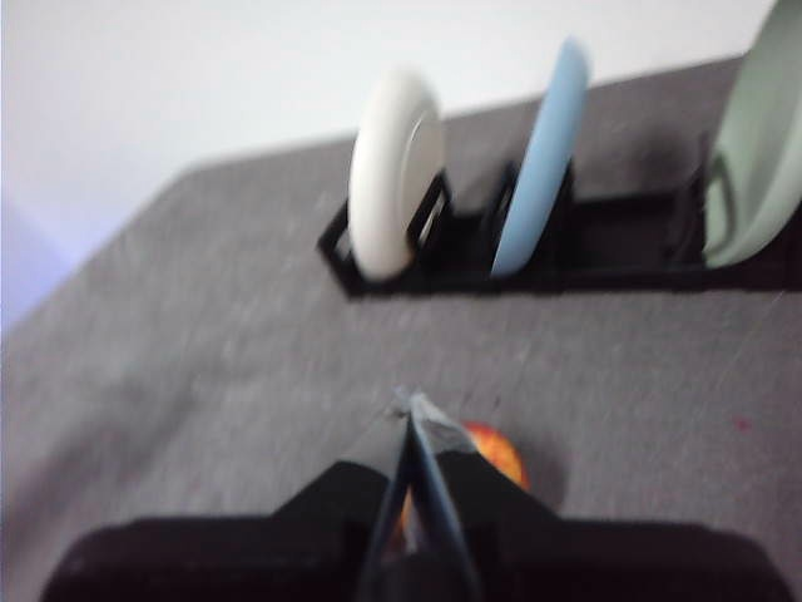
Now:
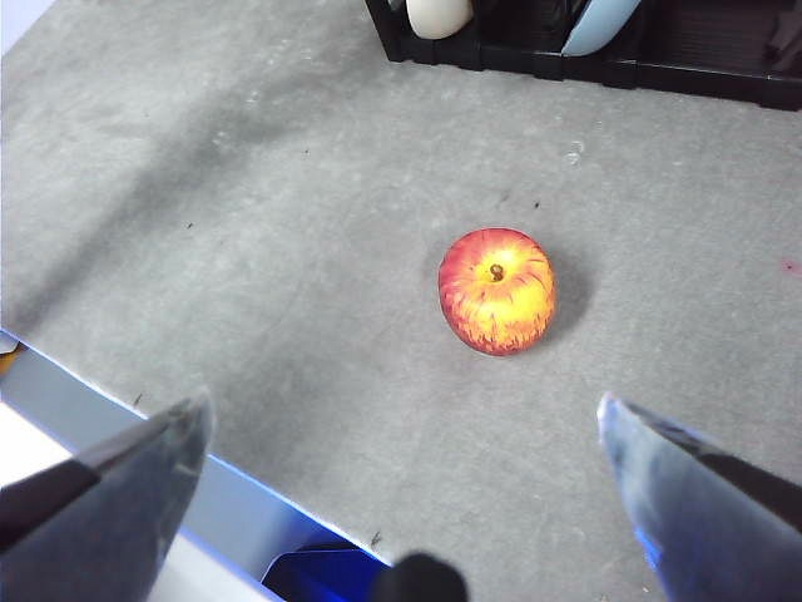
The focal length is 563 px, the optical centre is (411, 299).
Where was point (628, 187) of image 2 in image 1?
[577, 375]
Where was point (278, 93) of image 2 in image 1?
[252, 339]
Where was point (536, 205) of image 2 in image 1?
[497, 401]
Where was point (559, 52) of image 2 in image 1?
[489, 275]
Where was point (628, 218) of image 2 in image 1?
[583, 403]
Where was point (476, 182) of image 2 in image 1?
[439, 390]
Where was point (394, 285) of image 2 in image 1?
hidden
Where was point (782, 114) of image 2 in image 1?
[693, 296]
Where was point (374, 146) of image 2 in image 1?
[341, 371]
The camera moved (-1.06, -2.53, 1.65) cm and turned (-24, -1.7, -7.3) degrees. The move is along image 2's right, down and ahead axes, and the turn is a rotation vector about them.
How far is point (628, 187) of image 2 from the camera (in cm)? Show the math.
Match in image 1: (577, 375)
Lens distortion: small
With the camera's turn undone = (577, 375) rotated by (24, 1.7, 7.3) degrees = (604, 157)
Parallax in y = 157 - 187 = -30 px
Pixels from centre = 157 - 299 = -142 px
Depth = (focal length * move down - pixels from centre * move ahead) / parallax = (563 * (-2.53) - (-142) * 1.65) / (-30) = (-1424.39 - (-234.3)) / (-30) = -1190.09 / (-30) = 39.7 cm
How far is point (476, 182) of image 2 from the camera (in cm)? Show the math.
Match in image 1: (439, 390)
Lens distortion: small
With the camera's turn undone = (439, 390) rotated by (24, 1.7, 7.3) degrees = (460, 155)
Parallax in y = 155 - 182 = -27 px
Pixels from centre = 155 - 299 = -144 px
Depth = (focal length * move down - pixels from centre * move ahead) / parallax = (563 * (-2.53) - (-144) * 1.65) / (-27) = (-1424.39 - (-237.6)) / (-27) = -1186.79 / (-27) = 44.0 cm
